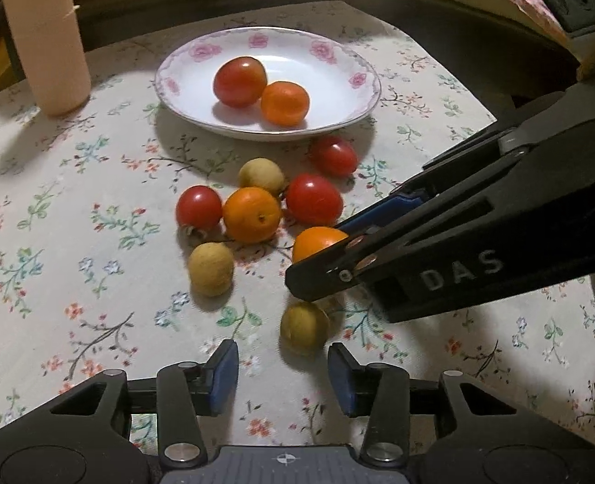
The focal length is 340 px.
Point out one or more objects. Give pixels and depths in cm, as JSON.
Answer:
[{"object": "yellow-brown fruit", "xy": [303, 328], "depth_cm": 15.5}, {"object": "red tomato", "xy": [240, 82], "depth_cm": 22.9}, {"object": "tall pink cylinder", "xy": [42, 38], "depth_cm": 18.0}, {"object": "small orange", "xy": [285, 103], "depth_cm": 22.9}]

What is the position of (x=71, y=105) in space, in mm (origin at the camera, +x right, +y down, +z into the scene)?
(-202, -130, 245)

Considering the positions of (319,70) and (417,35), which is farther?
(417,35)

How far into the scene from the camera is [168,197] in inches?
8.21

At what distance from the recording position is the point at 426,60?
362 millimetres

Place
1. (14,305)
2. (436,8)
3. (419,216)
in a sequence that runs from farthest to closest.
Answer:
1. (436,8)
2. (14,305)
3. (419,216)

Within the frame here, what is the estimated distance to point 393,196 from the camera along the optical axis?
0.500ft

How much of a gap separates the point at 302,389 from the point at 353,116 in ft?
0.612

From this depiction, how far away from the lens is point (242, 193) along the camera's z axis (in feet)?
0.598

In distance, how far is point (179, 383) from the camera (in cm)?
8.8

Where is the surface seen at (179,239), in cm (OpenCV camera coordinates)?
(-6.9, -0.2, 19.3)

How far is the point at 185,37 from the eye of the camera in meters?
0.313

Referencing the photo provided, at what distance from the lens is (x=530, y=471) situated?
0.042m

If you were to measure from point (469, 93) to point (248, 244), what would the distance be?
0.323 m

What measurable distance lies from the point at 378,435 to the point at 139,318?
141 mm

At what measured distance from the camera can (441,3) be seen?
0.400 m

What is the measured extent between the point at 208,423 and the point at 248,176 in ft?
0.450

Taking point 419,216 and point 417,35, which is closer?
point 419,216
